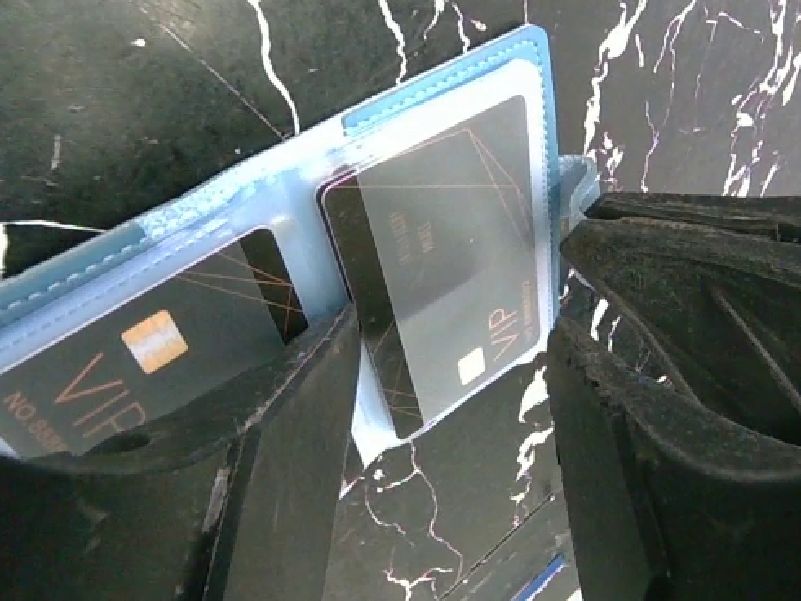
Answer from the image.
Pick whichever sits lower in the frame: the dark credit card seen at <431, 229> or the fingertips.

In the frame, the fingertips appear lower than the dark credit card seen at <431, 229>.

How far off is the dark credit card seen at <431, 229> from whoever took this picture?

Its depth is about 14.8 centimetres.

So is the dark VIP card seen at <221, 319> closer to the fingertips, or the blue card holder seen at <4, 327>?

Closer one's the dark VIP card.

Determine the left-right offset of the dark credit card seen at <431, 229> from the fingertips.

From here, 0.4 centimetres to the left.

